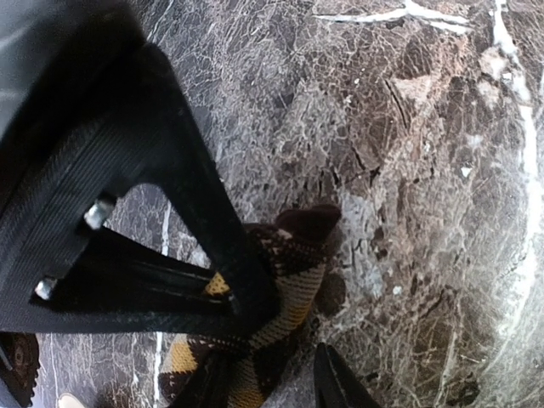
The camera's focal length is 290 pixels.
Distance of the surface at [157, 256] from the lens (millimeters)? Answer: Around 86 mm.
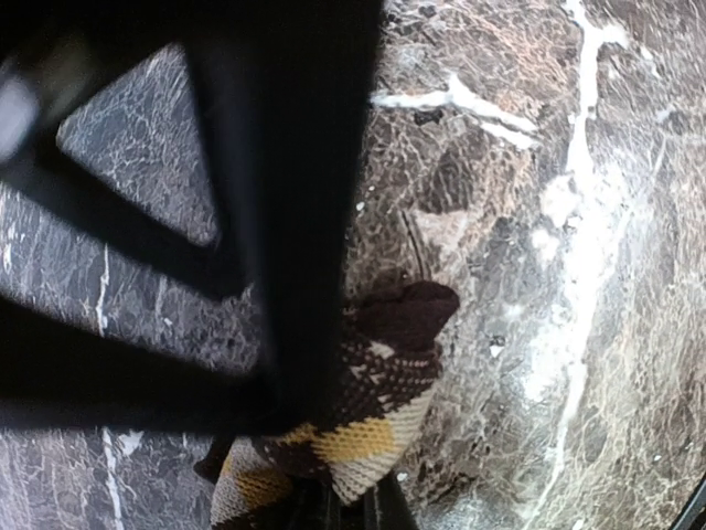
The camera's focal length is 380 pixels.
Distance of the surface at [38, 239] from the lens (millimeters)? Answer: Around 146 mm.
